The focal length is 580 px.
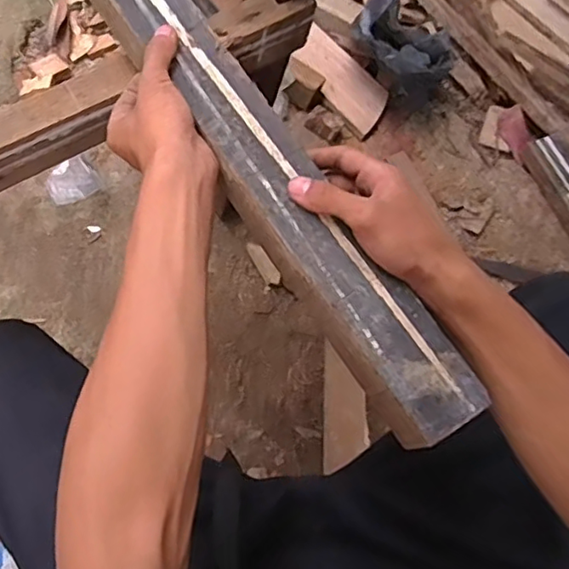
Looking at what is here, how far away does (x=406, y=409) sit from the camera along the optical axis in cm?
40.9

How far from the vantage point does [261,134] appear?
44.3cm

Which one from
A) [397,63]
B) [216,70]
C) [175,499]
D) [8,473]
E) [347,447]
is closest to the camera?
[175,499]

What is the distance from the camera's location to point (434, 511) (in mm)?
556

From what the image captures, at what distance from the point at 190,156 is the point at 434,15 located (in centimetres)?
91.4

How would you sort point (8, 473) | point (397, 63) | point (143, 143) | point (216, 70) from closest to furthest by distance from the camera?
point (143, 143) < point (216, 70) < point (8, 473) < point (397, 63)

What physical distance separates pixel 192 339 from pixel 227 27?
32.2 cm

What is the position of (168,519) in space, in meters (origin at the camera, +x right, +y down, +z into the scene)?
(-0.065, 0.126, 0.313)

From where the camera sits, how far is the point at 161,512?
310mm

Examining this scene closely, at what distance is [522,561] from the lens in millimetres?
540

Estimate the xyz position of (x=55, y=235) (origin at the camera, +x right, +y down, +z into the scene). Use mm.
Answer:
(-368, -79, 869)

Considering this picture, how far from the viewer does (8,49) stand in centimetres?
97.0

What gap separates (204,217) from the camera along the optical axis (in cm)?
40.2

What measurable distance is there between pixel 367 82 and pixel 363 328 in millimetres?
768

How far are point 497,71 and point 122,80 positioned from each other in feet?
2.805

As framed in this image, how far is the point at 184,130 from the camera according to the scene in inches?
16.07

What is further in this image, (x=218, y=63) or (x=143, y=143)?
(x=218, y=63)

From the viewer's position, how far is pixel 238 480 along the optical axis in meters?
0.535

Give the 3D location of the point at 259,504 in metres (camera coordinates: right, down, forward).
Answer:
(-0.027, 0.189, 0.517)

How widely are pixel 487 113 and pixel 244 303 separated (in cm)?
60.9

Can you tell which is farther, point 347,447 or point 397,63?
point 397,63

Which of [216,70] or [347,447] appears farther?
[347,447]

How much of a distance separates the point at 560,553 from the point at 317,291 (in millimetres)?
321
